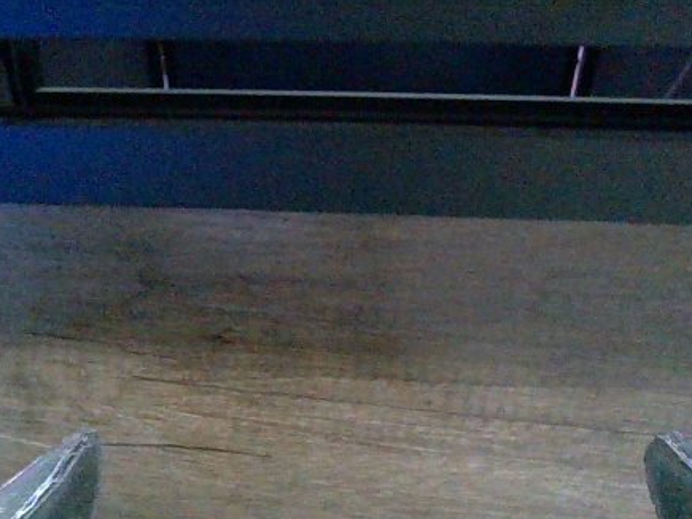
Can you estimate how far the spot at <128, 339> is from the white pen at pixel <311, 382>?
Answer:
White pen not visible
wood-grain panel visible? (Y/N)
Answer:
Y
